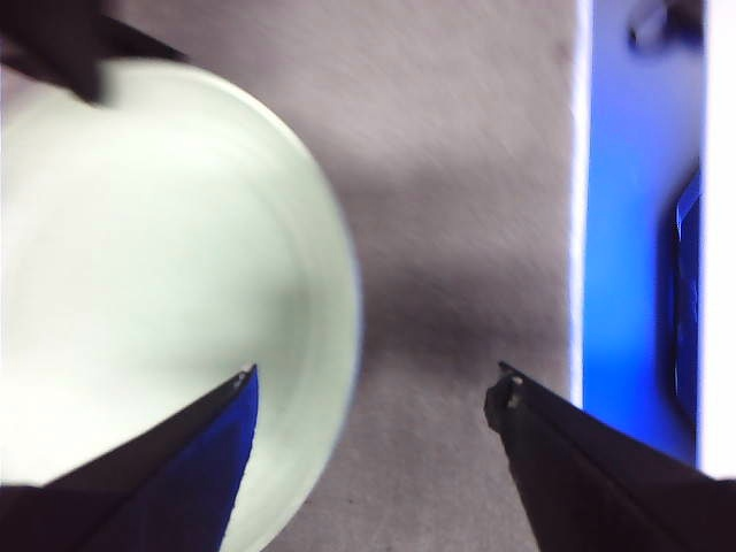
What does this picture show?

A close-up from above of a pale, round dish on a greyish surface, with dark gripper fingers at the bottom and a bright blue area with white edges on the right.

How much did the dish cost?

Can't tell from the photo.

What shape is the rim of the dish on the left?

Its rim is curved, as on a round dish.

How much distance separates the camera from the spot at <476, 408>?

25.2 cm

